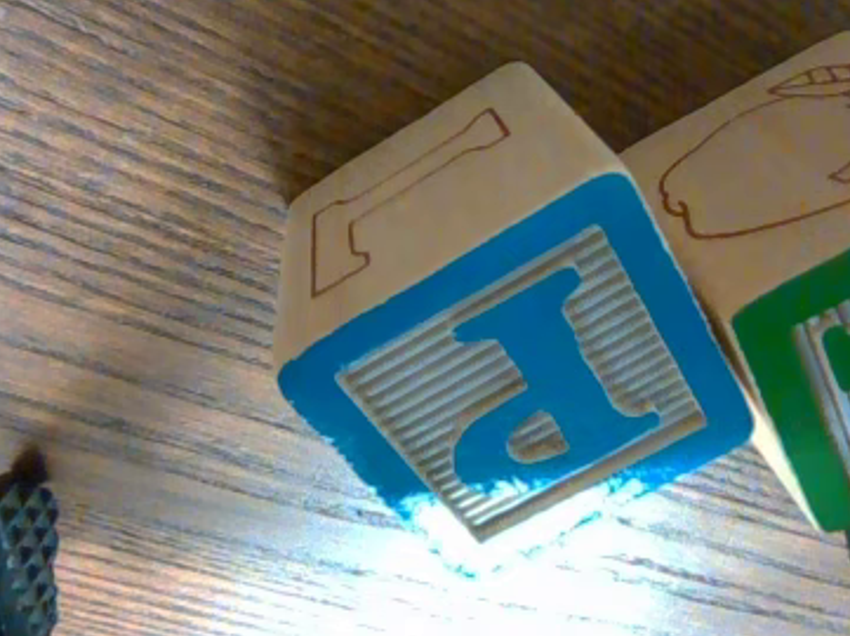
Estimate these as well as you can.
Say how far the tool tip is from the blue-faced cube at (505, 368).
The fingertips are 0.044 metres from the blue-faced cube at (505, 368).
